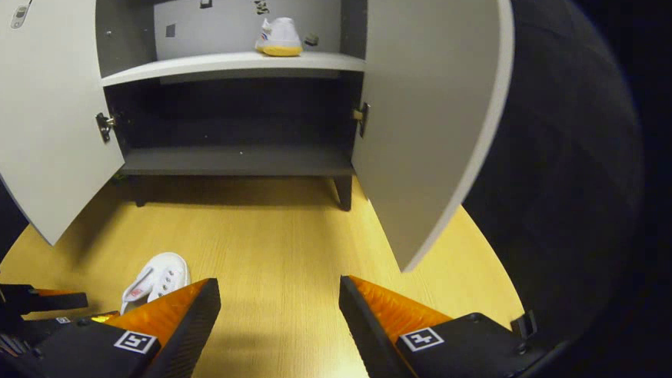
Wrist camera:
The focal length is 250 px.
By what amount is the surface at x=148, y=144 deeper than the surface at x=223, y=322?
around 13.4 cm
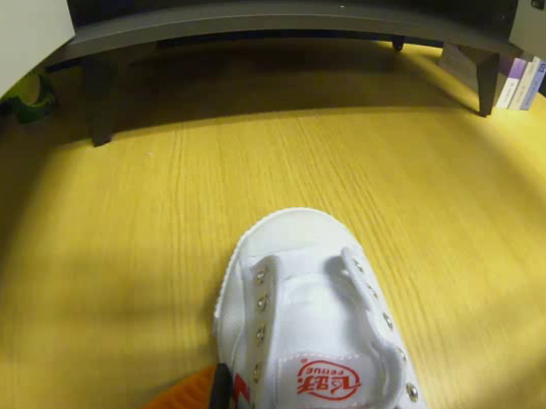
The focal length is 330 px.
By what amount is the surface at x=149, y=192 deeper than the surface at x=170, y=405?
around 14.4 cm
